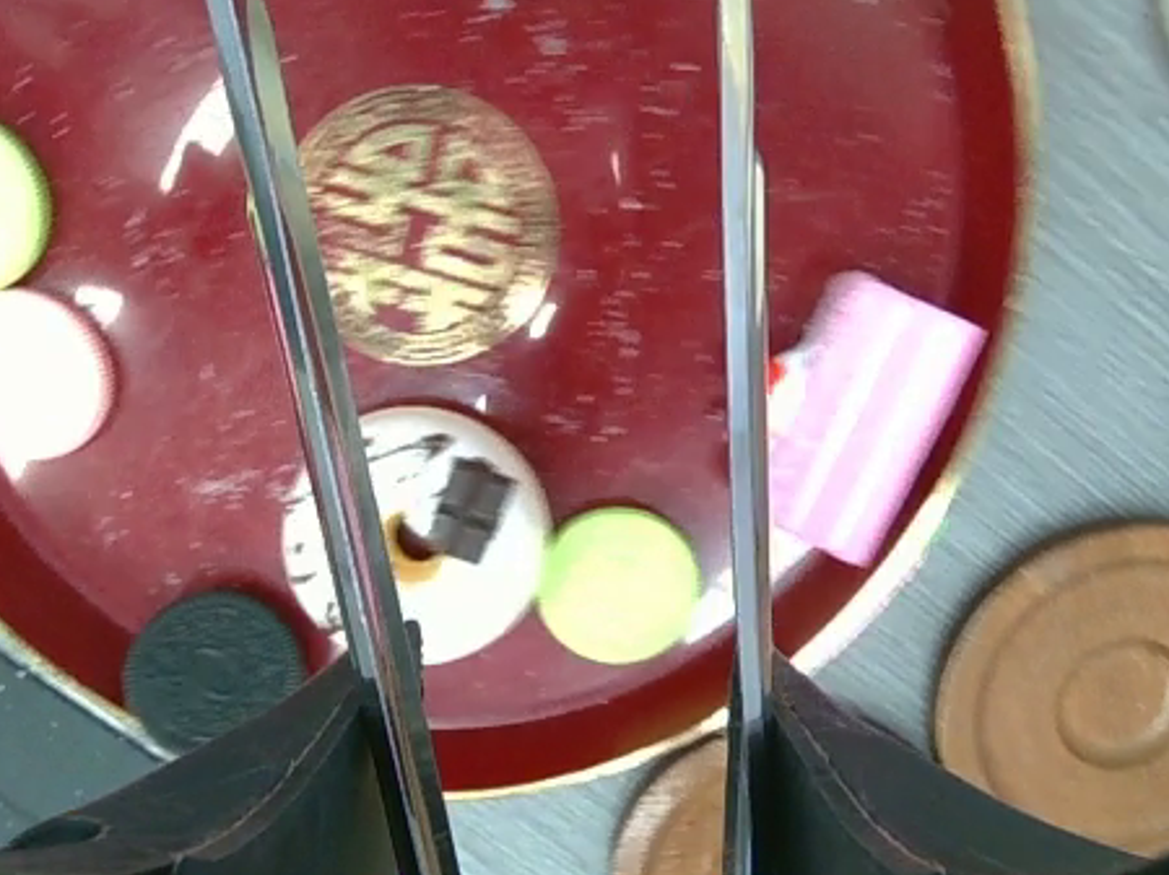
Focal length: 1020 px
(1) 2 cm wide hole, the pink cake slice pass or not
Yes or no?
Solution: No.
(2) If you measured the pink cake slice with a tape, what would you get along its longest side?
Solution: Looks like 6.3 cm.
